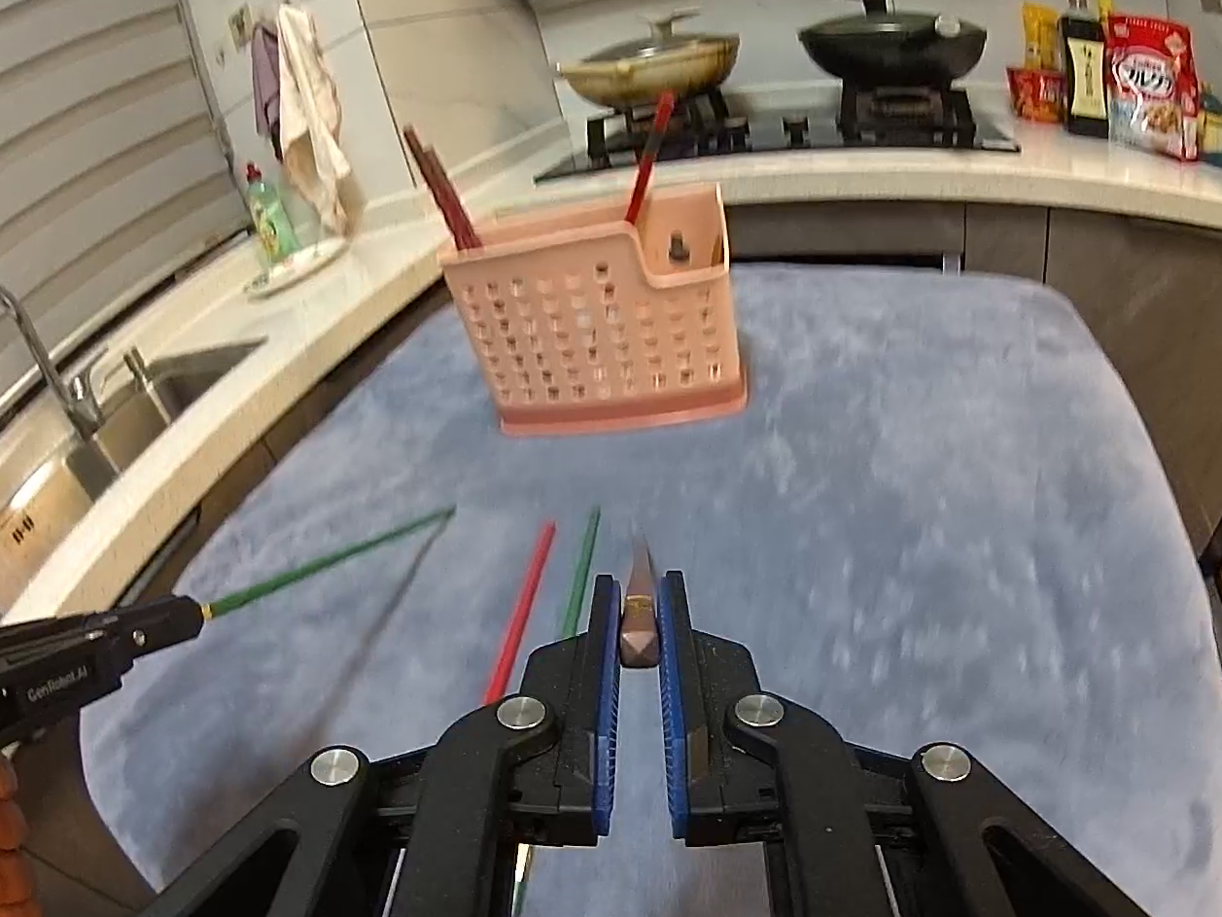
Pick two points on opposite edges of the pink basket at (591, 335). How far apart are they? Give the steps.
Real span ≈ 16.4 cm
Opposite edges: (576, 204), (611, 430)
Apparent span = √((611 - 576)² + (430 - 204)²) = 229 px
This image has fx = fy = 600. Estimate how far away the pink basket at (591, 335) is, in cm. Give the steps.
Depth = focal length · real span / apparent span = 600 · 16.4 / 229 = 43.0 cm
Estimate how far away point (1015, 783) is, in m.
0.186
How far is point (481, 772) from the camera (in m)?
0.062
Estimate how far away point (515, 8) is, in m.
1.072
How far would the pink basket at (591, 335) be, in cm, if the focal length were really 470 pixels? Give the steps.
Depth = focal length · real span / apparent span = 470 · 16.4 / 229 = 33.7 cm
